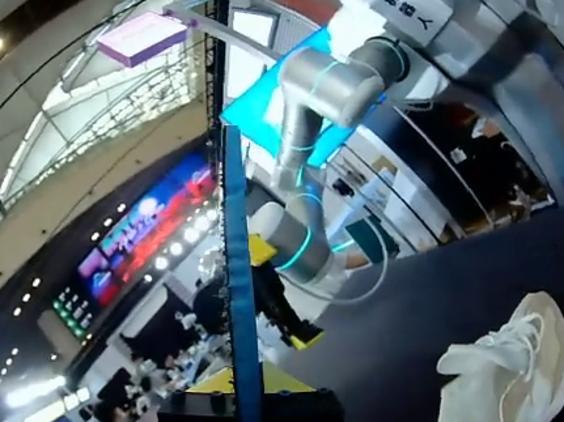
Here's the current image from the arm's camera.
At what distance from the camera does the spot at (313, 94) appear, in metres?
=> 0.489 metres
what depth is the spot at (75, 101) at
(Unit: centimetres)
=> 408.6 centimetres
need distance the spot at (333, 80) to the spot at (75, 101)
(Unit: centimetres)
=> 586.3 centimetres
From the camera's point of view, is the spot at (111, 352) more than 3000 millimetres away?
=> yes
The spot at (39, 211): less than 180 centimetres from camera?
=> no
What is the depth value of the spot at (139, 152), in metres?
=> 5.403 metres
